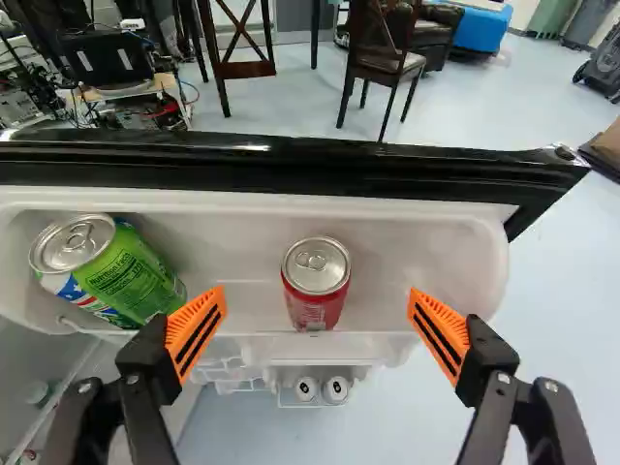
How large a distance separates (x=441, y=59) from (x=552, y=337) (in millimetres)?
2751

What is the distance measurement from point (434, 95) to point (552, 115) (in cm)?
117.0

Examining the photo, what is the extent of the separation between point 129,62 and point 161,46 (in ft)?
4.604

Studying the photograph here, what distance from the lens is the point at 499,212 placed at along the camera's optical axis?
0.573 feet

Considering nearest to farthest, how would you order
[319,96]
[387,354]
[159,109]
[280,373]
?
1. [387,354]
2. [280,373]
3. [159,109]
4. [319,96]

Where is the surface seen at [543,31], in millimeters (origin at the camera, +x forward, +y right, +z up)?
(4115, 4254, 3980)

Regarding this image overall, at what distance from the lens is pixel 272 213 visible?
0.165 metres

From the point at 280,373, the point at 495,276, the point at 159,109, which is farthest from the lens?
the point at 159,109

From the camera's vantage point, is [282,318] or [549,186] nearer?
[549,186]

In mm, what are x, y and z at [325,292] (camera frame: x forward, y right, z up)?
(167, 4, -36)

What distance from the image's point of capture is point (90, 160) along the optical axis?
0.139m

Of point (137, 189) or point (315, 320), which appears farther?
point (315, 320)

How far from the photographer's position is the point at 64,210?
15.7 centimetres

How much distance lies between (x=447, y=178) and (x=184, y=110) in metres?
1.646

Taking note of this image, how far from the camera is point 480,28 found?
2.564m

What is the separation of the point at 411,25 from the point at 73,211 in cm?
178.6

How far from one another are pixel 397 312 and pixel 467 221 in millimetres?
124

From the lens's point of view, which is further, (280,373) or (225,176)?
(280,373)

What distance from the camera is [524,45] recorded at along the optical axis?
3829 millimetres

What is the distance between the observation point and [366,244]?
214 millimetres

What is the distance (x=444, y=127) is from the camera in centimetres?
188.0

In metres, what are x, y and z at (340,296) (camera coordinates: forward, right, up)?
(0.179, 0.016, -0.043)

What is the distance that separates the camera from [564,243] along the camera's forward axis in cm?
121.1
